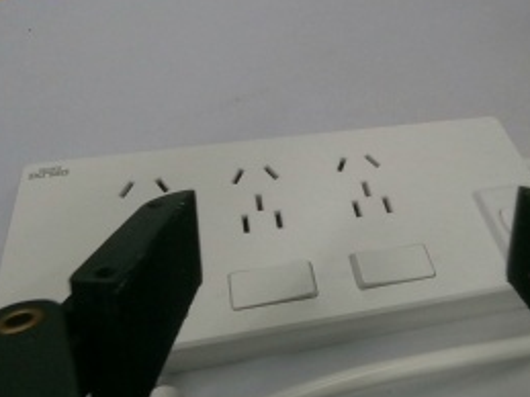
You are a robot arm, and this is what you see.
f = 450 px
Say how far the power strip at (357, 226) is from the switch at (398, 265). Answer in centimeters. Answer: 2.2 cm
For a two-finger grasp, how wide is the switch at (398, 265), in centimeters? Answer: 1.4 cm
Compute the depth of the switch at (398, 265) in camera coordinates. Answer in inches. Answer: 6.3 in
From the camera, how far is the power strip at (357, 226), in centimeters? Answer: 17.1 cm
